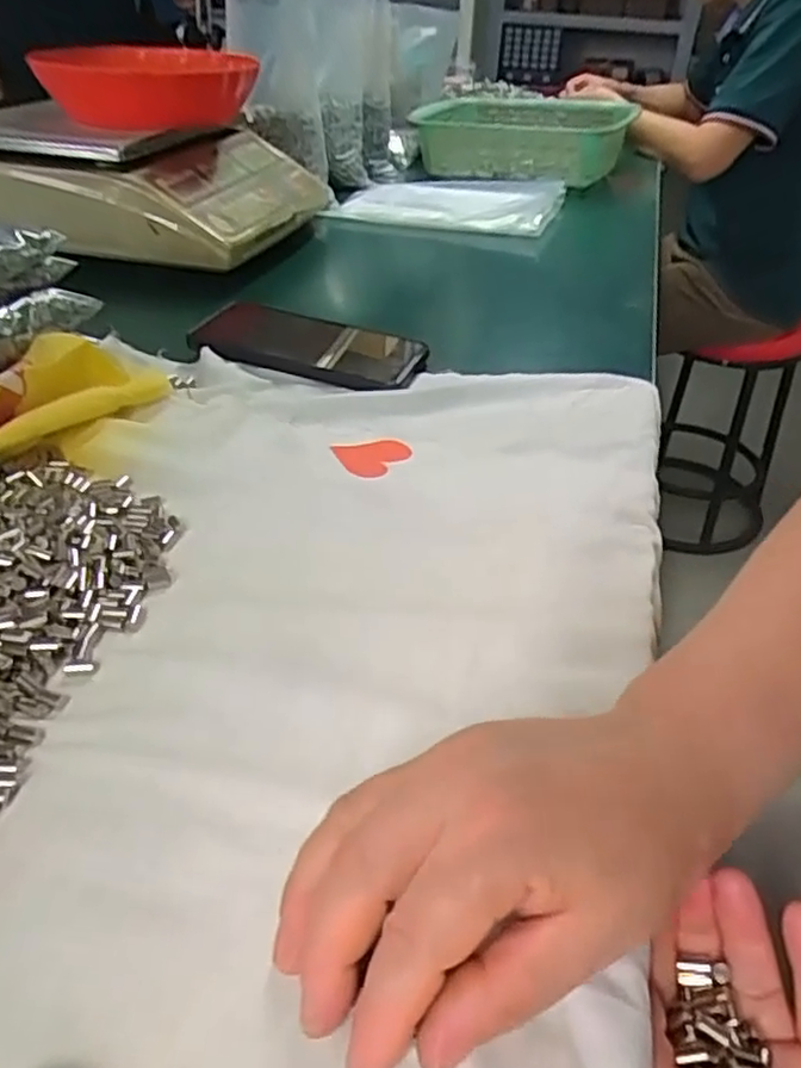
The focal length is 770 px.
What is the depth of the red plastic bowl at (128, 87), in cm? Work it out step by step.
Edge pixels: (29, 67), (260, 67)
Physical span ≈ 21.6 cm
Apparent span = 260 - 29 = 231 px
Depth = focal length · physical span / apparent span = 770 · 21.6 / 231 = 72.0 cm
